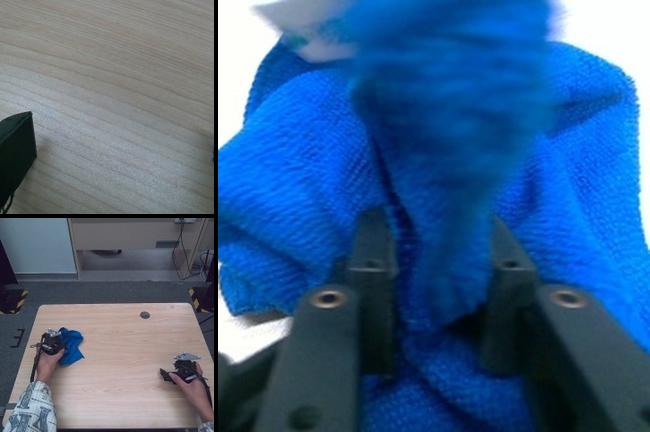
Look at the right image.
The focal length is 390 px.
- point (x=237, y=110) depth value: 14.4 cm
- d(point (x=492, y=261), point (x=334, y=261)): 3.2 cm
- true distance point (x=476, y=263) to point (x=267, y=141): 5.3 cm
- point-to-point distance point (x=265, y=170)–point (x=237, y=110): 8.1 cm
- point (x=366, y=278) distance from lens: 7.0 cm
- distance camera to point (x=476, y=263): 7.7 cm
